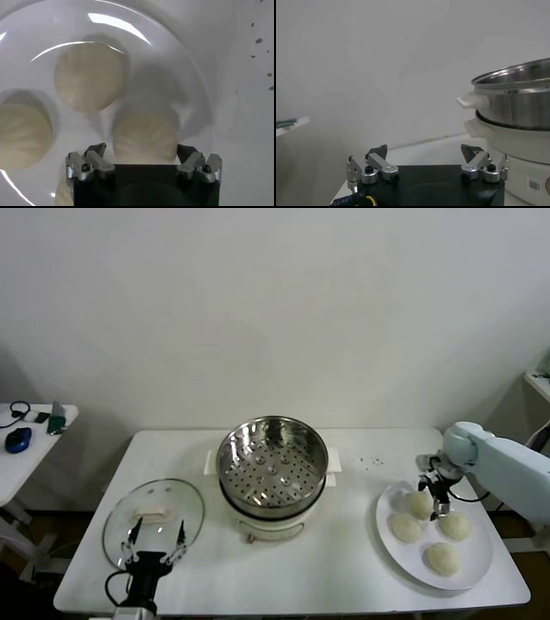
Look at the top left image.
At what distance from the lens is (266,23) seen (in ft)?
0.78

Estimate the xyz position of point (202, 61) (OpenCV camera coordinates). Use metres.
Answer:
(0.085, -0.054, 0.239)

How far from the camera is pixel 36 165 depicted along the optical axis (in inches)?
9.39

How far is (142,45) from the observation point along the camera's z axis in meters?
0.22

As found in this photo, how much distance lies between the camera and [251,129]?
0.825ft

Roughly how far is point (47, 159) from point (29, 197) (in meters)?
0.06

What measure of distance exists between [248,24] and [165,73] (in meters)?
0.12

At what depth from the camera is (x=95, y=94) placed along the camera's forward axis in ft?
0.69

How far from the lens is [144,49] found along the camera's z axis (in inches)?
8.82

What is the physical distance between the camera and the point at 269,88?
246 mm

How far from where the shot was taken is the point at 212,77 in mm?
242

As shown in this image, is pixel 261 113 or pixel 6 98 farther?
pixel 261 113

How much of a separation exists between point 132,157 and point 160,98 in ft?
0.27

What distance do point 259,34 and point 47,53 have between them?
27.0 centimetres

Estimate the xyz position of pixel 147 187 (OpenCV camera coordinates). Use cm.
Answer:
(0.7, 6.1, 13.2)

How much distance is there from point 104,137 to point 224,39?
0.659ft

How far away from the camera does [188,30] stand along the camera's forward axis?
0.23 m

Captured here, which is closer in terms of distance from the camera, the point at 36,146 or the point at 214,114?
the point at 36,146

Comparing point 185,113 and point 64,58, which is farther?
point 185,113

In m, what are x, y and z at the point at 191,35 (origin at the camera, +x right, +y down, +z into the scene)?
(0.069, -0.086, 0.235)
